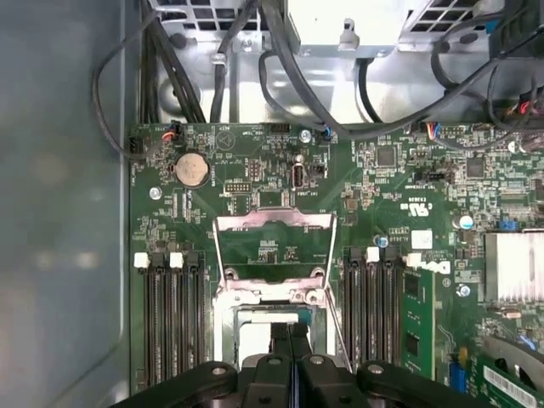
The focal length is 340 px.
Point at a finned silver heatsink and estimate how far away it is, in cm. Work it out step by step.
Location: (514, 255)
Edges: (514, 233), (514, 301)
Size in pixels = 301 - 233 = 68 px
Physical size ≈ 4.2 cm
Depth = focal length * physical size / size in pixels = 340 * 4.2 / 68 = 21.0 cm
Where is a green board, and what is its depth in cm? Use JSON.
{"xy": [403, 189], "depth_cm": 21.5}
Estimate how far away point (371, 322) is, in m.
0.209
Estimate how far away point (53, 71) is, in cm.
13.9
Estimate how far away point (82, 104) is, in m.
0.162
